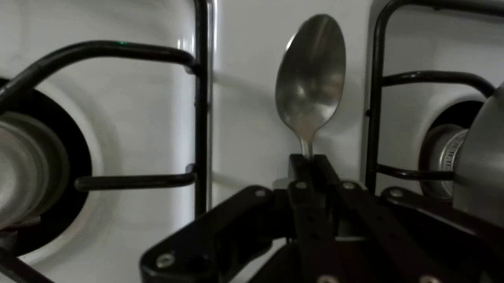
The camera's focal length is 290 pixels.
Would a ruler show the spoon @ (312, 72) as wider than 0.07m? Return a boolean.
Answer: false
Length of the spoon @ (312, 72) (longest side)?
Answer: Somewhere around 0.064m.
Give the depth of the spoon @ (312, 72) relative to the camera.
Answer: 0.160m from the camera.
